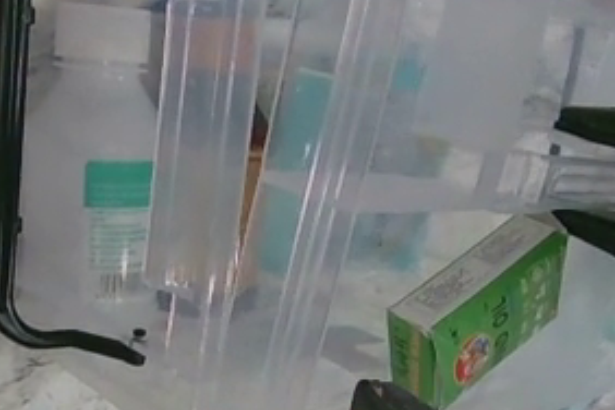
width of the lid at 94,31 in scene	16 millimeters
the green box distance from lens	232 millimeters
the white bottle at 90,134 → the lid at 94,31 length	30 millimeters
